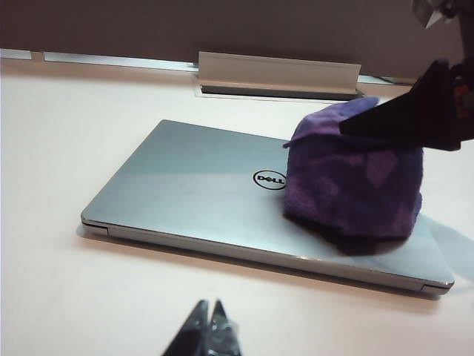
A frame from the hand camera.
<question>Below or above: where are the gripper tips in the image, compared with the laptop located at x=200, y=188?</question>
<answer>Below.</answer>
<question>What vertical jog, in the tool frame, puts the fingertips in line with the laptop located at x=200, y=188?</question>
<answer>9.7 cm down.</answer>
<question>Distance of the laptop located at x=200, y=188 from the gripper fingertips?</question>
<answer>25.3 cm.</answer>
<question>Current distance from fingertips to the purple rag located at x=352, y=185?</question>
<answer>22.9 cm.</answer>
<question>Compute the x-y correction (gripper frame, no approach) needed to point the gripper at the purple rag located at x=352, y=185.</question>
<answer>10.3 cm to the right; 6.9 cm down.</answer>
